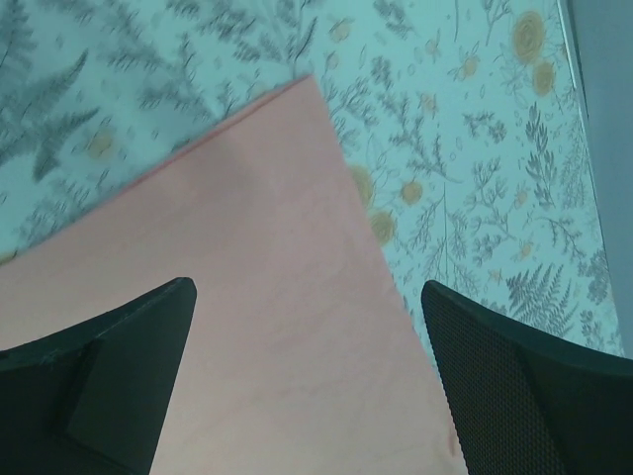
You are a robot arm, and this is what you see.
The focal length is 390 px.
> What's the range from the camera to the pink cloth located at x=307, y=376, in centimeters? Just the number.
31.2
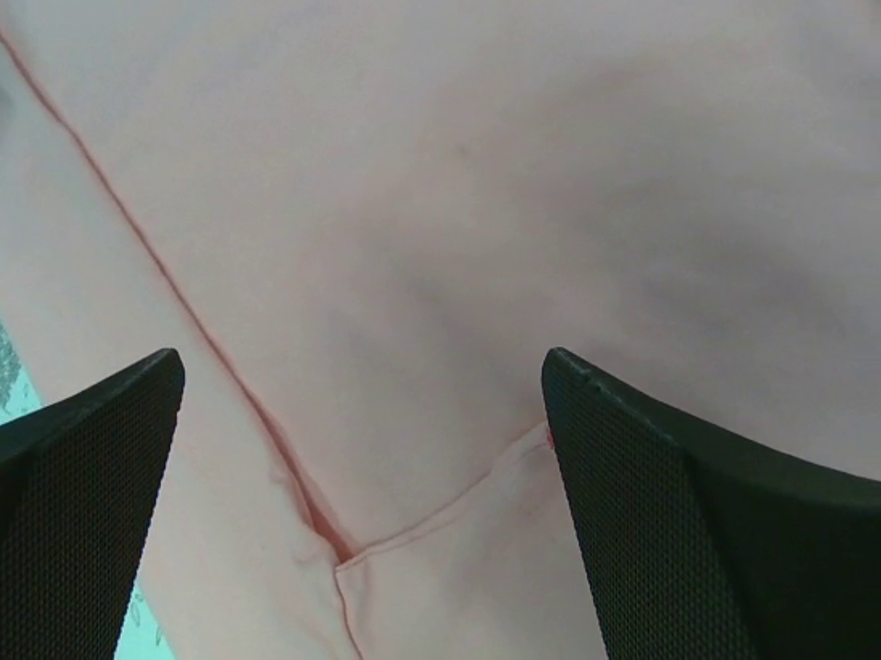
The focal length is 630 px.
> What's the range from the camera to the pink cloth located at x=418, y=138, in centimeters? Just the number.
22.0
